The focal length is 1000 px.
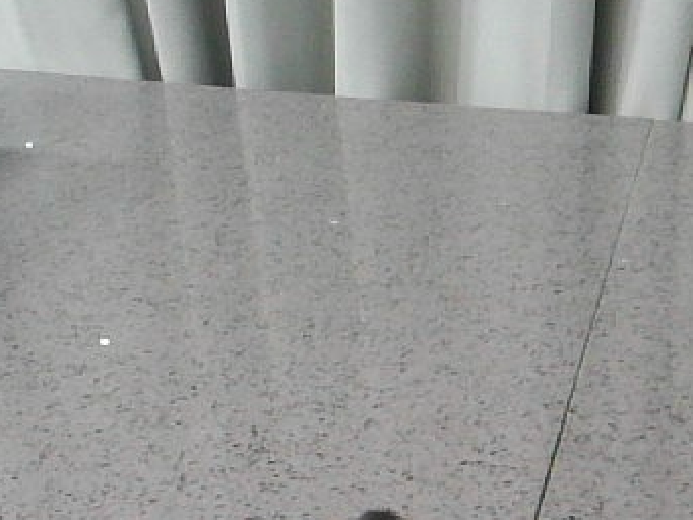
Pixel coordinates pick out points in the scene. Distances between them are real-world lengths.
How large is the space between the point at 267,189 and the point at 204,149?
0.267ft

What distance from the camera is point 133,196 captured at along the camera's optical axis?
613mm

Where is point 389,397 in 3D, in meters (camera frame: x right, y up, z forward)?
(0.018, -0.058, 0.422)

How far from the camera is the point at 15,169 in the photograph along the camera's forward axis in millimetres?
657

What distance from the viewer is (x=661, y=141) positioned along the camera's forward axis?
2.102ft

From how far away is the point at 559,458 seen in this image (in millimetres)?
383

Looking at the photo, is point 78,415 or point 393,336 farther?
point 393,336

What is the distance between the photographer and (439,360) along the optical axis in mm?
444

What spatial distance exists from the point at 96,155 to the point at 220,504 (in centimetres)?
36.1

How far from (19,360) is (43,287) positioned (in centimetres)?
6.6

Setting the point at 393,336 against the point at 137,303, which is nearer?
the point at 393,336

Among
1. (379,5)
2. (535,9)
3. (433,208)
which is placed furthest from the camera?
(379,5)

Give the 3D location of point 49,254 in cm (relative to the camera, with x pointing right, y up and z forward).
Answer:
(-16.3, 0.3, 55.0)

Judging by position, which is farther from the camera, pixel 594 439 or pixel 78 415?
pixel 78 415

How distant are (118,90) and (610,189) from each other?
0.393 metres

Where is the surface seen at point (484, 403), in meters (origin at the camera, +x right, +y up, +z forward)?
(0.058, -0.060, 0.416)

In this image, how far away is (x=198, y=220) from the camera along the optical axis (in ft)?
1.897

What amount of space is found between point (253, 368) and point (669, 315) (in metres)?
0.194

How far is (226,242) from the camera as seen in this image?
0.554 m

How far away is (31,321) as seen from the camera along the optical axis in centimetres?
49.1

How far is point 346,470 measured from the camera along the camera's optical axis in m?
0.383

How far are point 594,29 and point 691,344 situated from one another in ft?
1.010

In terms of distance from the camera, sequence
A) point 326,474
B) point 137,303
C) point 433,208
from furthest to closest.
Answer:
point 433,208 > point 137,303 > point 326,474
